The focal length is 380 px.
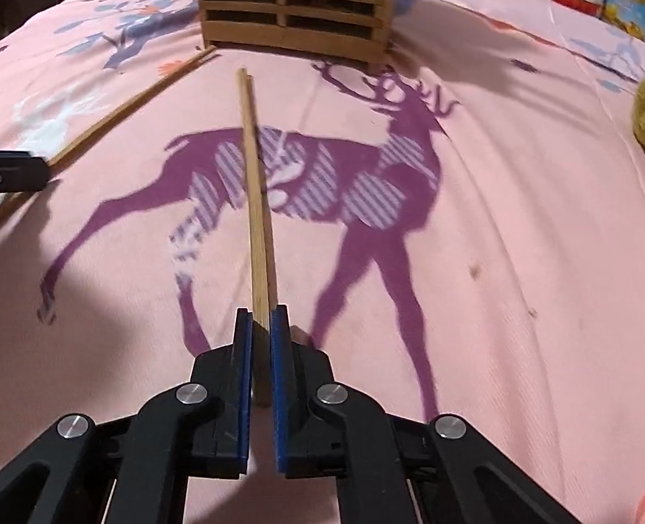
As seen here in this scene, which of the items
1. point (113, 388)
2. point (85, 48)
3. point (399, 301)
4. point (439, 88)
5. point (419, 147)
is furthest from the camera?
point (85, 48)

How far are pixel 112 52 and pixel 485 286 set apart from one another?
0.32 meters

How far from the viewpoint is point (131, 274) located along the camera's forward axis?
0.451ft

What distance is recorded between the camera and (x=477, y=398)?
0.384 feet

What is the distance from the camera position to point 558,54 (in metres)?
0.29

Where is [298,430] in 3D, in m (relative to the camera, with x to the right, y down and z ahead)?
(-0.004, 0.036, 0.076)

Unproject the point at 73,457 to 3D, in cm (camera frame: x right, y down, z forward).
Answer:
(-4.4, 3.9, 5.3)

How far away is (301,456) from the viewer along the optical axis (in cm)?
6.9

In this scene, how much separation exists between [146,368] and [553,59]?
0.40 m

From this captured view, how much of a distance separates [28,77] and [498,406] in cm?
40.6

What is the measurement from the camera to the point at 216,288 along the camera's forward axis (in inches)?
5.42

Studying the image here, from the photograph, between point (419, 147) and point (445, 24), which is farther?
point (445, 24)

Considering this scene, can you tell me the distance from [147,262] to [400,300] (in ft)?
0.33

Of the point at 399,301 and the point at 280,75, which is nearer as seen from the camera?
the point at 399,301

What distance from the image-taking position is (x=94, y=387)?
4.36 inches

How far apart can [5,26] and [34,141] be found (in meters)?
2.24

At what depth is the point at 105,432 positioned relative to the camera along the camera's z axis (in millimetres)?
67

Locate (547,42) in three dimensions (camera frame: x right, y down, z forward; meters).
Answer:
(0.251, -0.218, 0.303)

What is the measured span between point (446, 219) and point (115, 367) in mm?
144

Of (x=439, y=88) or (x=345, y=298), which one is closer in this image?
(x=345, y=298)

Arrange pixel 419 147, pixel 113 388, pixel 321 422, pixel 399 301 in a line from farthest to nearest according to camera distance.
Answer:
pixel 419 147
pixel 399 301
pixel 113 388
pixel 321 422

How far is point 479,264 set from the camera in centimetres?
14.5

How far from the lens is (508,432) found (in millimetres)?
110
